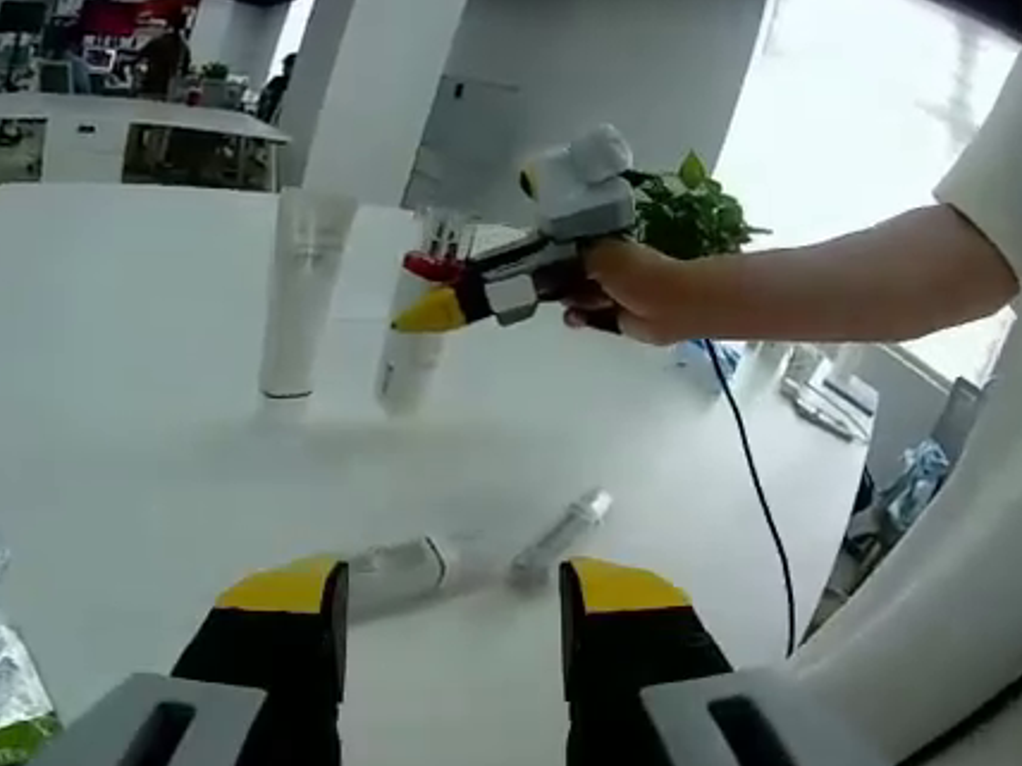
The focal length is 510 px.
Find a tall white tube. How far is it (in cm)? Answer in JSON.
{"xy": [297, 301], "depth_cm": 33.9}
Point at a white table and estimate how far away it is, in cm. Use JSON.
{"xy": [68, 421], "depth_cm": 28.9}
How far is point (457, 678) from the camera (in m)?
0.226
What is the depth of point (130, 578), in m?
0.211
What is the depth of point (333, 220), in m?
0.329
